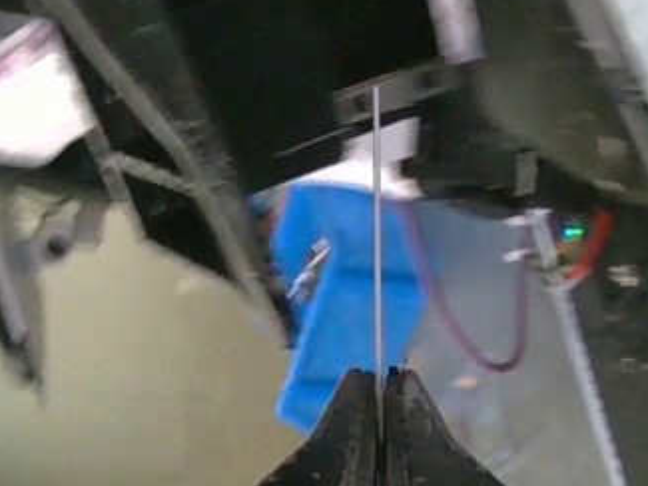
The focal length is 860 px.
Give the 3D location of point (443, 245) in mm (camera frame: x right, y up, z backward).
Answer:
(112, -3, -794)

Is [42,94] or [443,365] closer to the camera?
[42,94]

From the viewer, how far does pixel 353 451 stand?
4.00 inches

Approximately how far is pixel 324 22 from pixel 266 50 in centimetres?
1.7

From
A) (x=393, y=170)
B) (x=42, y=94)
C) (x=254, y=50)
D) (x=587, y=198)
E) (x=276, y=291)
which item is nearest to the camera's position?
(x=276, y=291)

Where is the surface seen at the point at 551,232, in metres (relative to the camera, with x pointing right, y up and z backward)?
(0.169, 0.008, -0.627)

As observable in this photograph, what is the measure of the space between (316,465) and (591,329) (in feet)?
1.672

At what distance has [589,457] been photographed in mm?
558

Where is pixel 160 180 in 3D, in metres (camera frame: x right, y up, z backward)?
(-0.039, 0.015, -0.210)

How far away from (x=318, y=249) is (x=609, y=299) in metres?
0.327

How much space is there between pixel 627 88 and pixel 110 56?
472mm

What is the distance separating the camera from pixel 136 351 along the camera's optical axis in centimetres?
175.2

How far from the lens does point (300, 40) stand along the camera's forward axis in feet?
0.725

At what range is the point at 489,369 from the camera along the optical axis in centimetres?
69.2

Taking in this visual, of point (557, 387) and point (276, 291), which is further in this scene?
point (557, 387)

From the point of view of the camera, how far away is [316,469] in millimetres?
96

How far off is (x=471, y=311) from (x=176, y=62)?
0.586 metres

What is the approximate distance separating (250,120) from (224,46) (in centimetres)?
1.9

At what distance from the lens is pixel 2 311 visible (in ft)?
2.559

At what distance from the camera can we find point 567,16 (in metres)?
0.175

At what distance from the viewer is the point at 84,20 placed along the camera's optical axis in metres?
0.177

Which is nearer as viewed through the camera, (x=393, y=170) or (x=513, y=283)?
(x=393, y=170)

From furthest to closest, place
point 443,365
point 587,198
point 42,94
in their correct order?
point 443,365 > point 587,198 > point 42,94
